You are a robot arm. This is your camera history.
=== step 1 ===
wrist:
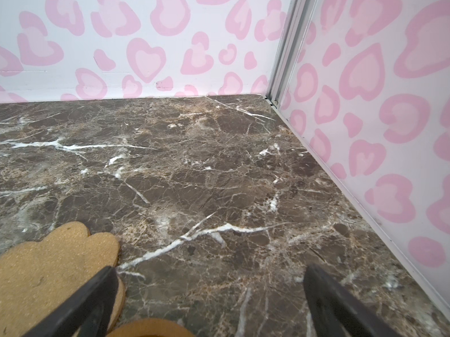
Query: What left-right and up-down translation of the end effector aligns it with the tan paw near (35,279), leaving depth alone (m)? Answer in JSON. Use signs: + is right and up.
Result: {"right_m": -0.141, "up_m": -0.062}
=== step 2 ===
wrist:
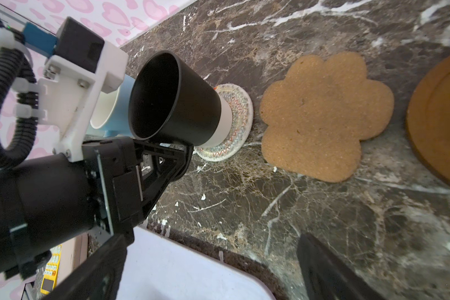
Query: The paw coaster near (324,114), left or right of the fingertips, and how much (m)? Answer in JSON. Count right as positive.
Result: {"right_m": 0.114}
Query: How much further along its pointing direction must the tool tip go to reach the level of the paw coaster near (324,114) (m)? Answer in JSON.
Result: {"estimate_m": 0.111}
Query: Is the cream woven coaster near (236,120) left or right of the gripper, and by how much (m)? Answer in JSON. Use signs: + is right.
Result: {"right_m": 0.038}
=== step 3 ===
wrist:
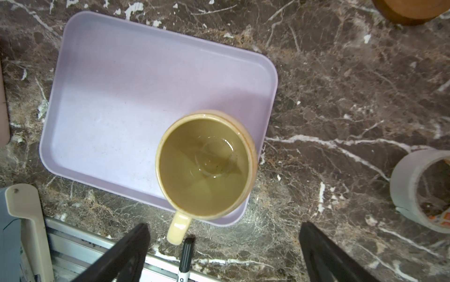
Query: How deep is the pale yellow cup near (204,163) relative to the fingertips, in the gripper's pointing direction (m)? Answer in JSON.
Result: {"estimate_m": 0.117}
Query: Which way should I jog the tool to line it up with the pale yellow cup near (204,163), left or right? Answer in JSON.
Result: {"estimate": "left"}
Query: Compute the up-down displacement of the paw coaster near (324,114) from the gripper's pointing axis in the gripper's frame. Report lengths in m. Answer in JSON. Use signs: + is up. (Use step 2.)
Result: {"up_m": 0.023}
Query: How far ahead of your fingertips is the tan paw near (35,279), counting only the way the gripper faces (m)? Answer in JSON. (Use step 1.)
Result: {"estimate_m": 0.041}
